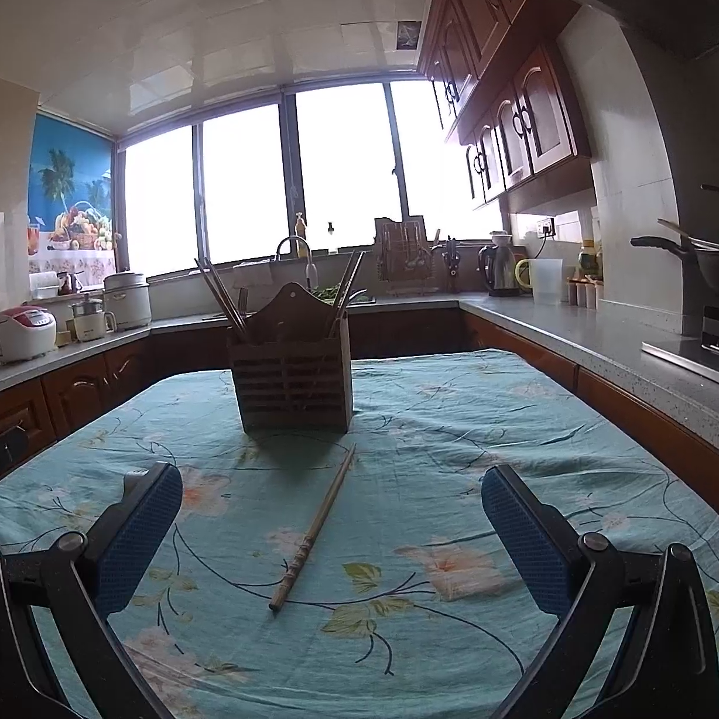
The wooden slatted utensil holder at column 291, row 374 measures 14 centimetres across.
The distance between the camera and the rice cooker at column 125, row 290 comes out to 152 centimetres.
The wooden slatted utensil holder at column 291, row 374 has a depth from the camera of 41 centimetres.
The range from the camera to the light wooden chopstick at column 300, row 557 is 21 centimetres.
